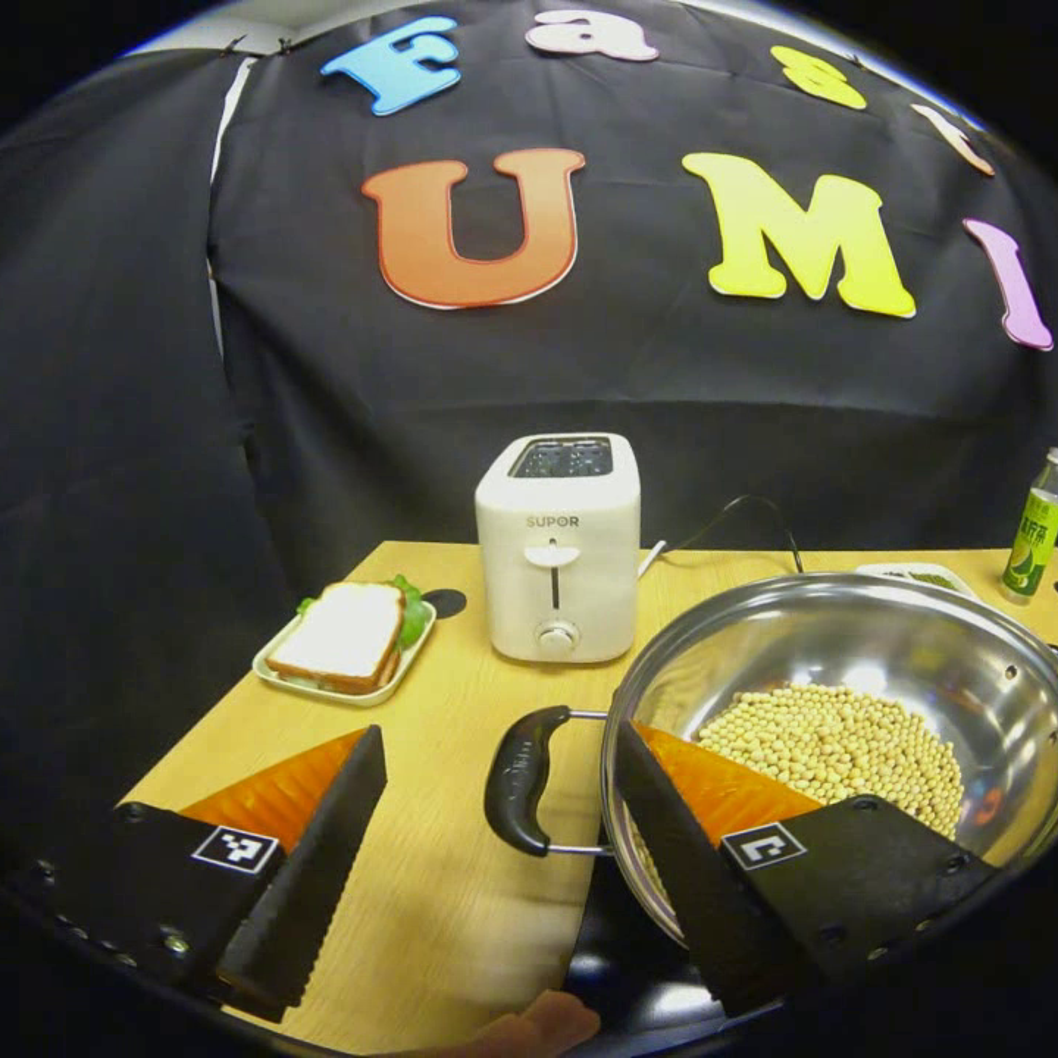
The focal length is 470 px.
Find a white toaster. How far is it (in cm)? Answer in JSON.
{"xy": [562, 494], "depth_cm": 30.0}
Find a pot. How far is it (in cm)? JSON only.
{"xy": [888, 637], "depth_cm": 24.0}
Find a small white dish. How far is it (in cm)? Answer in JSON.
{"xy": [281, 681], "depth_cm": 32.4}
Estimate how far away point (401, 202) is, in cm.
45.5
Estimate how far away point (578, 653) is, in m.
0.332
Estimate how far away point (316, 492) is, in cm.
66.8
